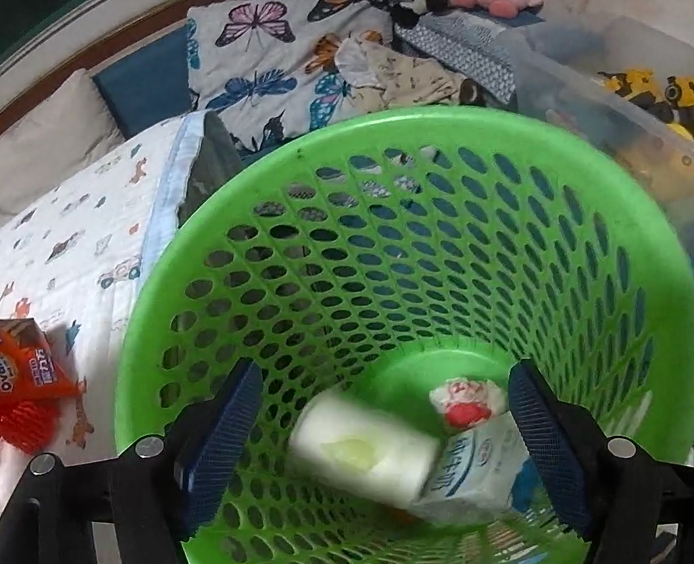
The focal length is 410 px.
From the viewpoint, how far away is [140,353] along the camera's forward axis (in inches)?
7.48

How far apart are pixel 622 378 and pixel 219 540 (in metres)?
0.188

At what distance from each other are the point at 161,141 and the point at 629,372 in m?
0.503

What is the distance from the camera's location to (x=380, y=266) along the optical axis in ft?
1.041

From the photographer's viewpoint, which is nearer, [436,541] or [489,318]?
[436,541]

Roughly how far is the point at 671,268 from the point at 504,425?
15.5 cm

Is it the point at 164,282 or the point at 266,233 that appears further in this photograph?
the point at 266,233

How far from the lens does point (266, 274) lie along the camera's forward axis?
0.280m

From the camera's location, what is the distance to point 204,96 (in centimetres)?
99.1

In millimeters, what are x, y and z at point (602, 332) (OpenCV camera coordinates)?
(130, 28, 178)

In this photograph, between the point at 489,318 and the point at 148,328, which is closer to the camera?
the point at 148,328

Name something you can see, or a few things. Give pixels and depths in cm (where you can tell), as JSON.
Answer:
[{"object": "patterned tablecloth", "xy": [73, 241], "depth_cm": 35.0}, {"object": "milk carton", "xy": [473, 468], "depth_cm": 23.1}, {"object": "green basket", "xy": [264, 255], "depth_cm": 27.1}, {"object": "small red-and-white wrapper", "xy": [465, 399], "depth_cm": 34.3}, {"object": "orange snack bag", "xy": [14, 360]}, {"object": "clear toy bin", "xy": [658, 129]}]

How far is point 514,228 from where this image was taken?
0.781 ft

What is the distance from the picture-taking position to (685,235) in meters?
0.395

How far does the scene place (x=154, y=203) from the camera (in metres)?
0.338

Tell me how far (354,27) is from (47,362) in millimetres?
1067

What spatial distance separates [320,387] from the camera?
1.133ft

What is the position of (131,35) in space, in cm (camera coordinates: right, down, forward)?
(-80.9, -86.3, 111.4)
